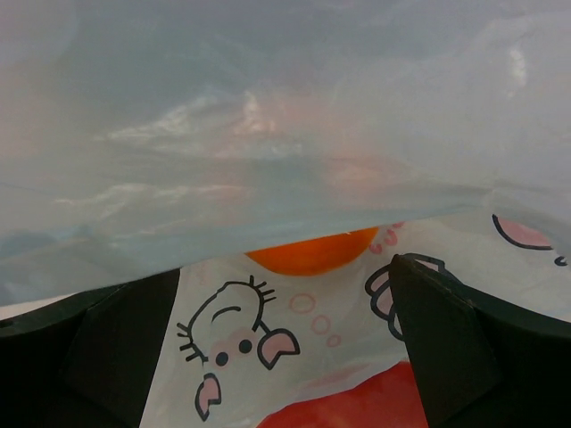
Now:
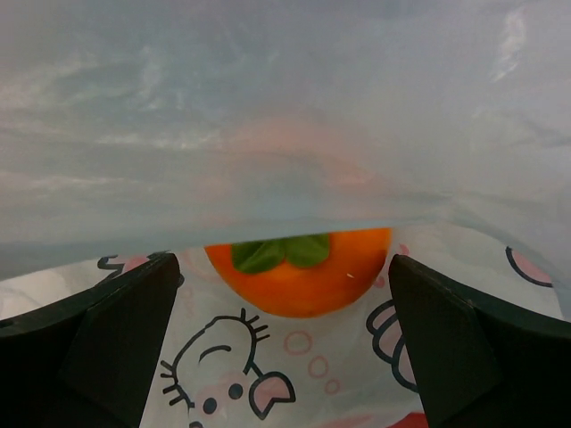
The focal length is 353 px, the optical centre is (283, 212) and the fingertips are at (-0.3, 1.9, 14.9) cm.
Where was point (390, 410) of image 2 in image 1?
[385, 359]
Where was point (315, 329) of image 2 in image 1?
[318, 292]
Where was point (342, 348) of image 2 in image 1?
[342, 308]
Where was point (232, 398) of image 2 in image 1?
[242, 352]
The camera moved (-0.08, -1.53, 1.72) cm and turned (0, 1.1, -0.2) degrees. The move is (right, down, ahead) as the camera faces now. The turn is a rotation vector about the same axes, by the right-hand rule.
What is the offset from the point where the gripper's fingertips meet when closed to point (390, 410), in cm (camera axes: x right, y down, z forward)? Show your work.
In image 1: (385, 359)
Lens distortion: small
Without the rotation = (385, 359) rotated by (0, -1.1, 0.2) degrees = (377, 359)
Shift in y = 359 - 410 = -51 px
Pixels from centre = 359 - 212 = 147 px
Depth = (focal length × move down - pixels from centre × move ahead) / shift = (353 × (-1.53) - 147 × 1.72) / (-51) = (-540.09 - 252.84) / (-51) = -792.93 / (-51) = 15.5 cm
Right of the camera = (x - centre x) × depth / focal length = (390 - 283) × 15.5 / 353 = 4.7 cm
Down from the camera = (y - centre y) × depth / focal length = (410 - 212) × 15.5 / 353 = 8.7 cm
From the fingertips = (right, down, depth) - fingertips = (4.7, 8.7, 15.5) - (-0.3, 1.9, 14.9) = (5.0, 6.8, 0.6) cm
Between the fingers? no
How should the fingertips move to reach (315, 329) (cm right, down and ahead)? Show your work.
In image 1: (318, 292)
Lens distortion: small
Without the rotation = (318, 292) rotated by (0, -1.1, 0.2) degrees = (311, 292)
Shift in y = 292 - 329 = -37 px
Pixels from centre = 292 - 212 = 80 px
Depth = (focal length × move down - pixels from centre × move ahead) / shift = (353 × (-1.53) - 80 × 1.72) / (-37) = (-540.09 - 137.6) / (-37) = -677.69 / (-37) = 18.3 cm
Right of the camera = (x - centre x) × depth / focal length = (315 - 283) × 18.3 / 353 = 1.7 cm
Down from the camera = (y - centre y) × depth / focal length = (329 - 212) × 18.3 / 353 = 6.1 cm
From the fingertips = (right, down, depth) - fingertips = (1.7, 6.1, 18.3) - (-0.3, 1.9, 14.9) = (2.0, 4.2, 3.4) cm
Between the fingers? no
